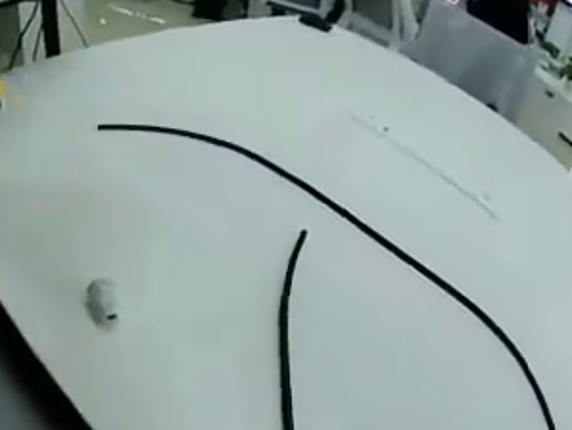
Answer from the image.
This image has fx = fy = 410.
### The gland at x=104, y=304 — depth?
a) 54 centimeters b) 28 centimeters
b

### Point x=434, y=404 — depth?
a) 47 centimeters b) 30 centimeters
b

### Point x=390, y=225 — depth?
a) 90 centimeters b) 176 centimeters c) 46 centimeters d) 346 centimeters
c

